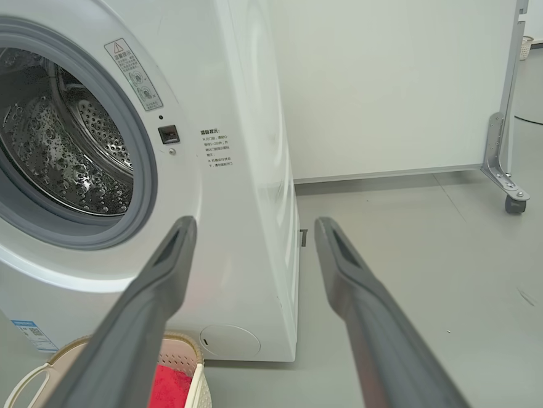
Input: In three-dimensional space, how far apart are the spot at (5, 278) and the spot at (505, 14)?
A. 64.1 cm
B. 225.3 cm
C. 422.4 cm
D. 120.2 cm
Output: D.
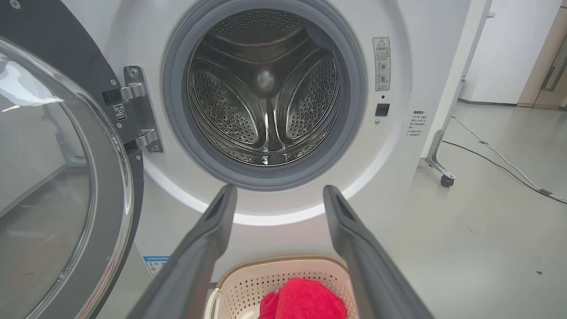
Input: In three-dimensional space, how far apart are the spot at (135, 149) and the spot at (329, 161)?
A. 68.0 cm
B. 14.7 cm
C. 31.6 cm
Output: C.
